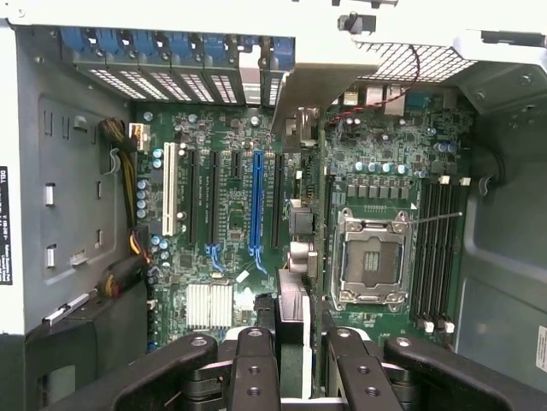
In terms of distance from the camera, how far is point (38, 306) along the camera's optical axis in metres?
0.196

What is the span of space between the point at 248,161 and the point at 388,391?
10.44 inches

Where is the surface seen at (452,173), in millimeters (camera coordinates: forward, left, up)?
(324, -175, 35)

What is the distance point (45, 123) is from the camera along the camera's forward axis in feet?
0.644

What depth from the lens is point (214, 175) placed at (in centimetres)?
32.1

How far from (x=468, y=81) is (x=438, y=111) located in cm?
6.4

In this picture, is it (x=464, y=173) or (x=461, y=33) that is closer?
(x=461, y=33)

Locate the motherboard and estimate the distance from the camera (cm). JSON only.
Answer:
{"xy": [231, 163], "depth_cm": 31.9}

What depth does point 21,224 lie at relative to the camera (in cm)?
18.0

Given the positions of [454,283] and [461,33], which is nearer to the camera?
[461,33]

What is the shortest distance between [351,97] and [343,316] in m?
0.211

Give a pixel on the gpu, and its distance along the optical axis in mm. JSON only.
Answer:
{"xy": [292, 296], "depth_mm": 128}

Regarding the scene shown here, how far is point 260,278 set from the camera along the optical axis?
1.085 feet

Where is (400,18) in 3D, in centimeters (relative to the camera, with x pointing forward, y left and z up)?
(16.9, -6.5, 9.7)

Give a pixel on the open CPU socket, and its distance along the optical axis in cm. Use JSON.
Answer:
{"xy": [369, 262], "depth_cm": 33.0}

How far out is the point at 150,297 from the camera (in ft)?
1.083

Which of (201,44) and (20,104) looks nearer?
(20,104)

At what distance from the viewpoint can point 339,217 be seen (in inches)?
12.88

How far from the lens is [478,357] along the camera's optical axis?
0.304 meters

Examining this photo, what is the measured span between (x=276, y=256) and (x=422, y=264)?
0.479 feet
